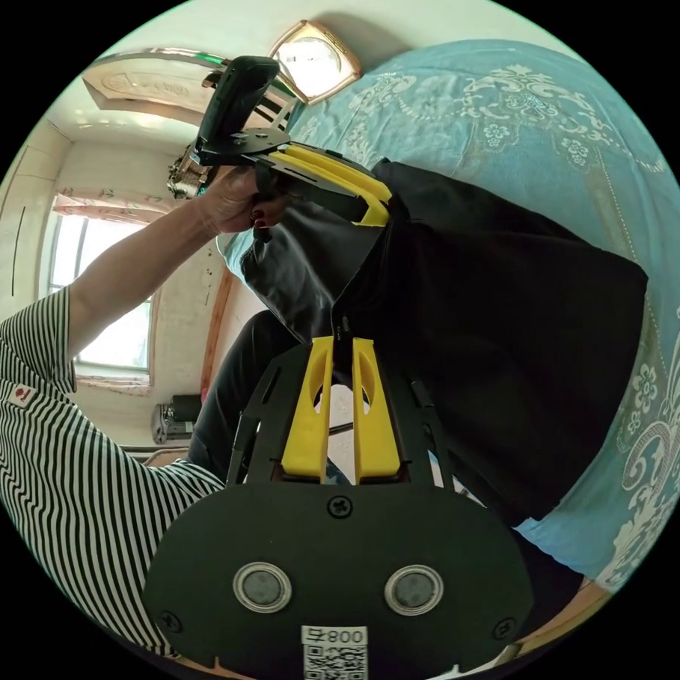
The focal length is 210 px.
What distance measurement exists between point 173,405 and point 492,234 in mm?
4962

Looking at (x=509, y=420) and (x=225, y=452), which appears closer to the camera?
(x=509, y=420)

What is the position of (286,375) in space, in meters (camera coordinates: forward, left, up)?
(0.093, 0.024, -0.016)

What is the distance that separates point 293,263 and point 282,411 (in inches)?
16.28

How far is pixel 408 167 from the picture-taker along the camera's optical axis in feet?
0.926

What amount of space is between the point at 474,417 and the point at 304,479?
0.190 m

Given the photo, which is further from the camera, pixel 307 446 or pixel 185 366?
pixel 185 366

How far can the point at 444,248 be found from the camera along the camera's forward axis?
22.6 cm

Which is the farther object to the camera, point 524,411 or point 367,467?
point 524,411

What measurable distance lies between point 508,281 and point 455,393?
130mm

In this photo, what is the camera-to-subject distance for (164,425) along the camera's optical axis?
3.226 m

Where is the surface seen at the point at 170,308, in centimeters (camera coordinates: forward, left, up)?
(306.4, 302.3, 60.3)

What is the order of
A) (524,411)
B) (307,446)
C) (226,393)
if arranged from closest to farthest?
(307,446) → (524,411) → (226,393)

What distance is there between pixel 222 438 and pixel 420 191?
584 millimetres

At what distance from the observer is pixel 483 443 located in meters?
0.165

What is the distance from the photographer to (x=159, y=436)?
10.157 ft

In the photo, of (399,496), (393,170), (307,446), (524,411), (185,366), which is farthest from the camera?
(185,366)

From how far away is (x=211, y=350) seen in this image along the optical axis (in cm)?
386.7

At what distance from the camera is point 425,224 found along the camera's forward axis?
0.251 metres

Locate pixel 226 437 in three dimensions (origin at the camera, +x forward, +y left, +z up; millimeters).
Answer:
(383, 243, -204)

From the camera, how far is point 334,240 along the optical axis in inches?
14.54

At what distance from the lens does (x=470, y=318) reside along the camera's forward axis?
19.7cm

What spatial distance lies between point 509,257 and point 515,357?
0.345 ft
